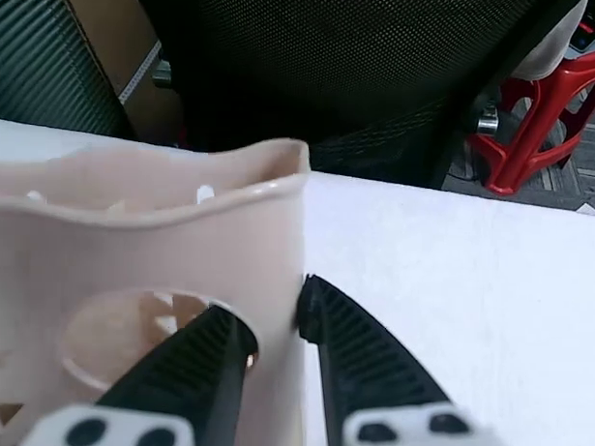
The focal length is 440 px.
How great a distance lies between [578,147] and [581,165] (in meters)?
0.074

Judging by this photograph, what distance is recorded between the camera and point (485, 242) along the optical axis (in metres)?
0.353

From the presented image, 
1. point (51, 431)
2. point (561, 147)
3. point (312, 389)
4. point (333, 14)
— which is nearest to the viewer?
point (51, 431)

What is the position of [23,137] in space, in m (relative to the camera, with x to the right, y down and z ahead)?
(-0.254, -0.079, 0.408)

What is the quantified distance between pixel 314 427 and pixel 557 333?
0.186 metres

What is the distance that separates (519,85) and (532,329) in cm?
91.8

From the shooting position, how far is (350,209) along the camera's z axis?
1.217ft

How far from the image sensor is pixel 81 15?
3.211ft

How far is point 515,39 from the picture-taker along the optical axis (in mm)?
407

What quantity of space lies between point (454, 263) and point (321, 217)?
0.112 meters

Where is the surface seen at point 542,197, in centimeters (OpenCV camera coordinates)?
(67.6, -7.0, 120.1)

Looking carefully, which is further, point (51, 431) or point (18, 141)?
point (18, 141)

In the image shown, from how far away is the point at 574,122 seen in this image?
44.79 inches

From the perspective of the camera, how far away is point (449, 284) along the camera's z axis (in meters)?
0.331

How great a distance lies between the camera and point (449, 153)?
0.617m

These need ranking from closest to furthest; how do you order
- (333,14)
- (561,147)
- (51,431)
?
(51,431) < (333,14) < (561,147)

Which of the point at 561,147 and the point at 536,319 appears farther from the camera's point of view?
the point at 561,147

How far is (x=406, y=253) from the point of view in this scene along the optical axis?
346mm

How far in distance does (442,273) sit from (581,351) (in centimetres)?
10.6

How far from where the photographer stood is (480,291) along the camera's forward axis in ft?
1.077

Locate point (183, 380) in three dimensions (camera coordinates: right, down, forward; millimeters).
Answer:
(-23, 32, 90)

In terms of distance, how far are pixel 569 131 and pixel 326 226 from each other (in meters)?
1.098

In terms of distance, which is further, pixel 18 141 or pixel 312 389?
pixel 18 141
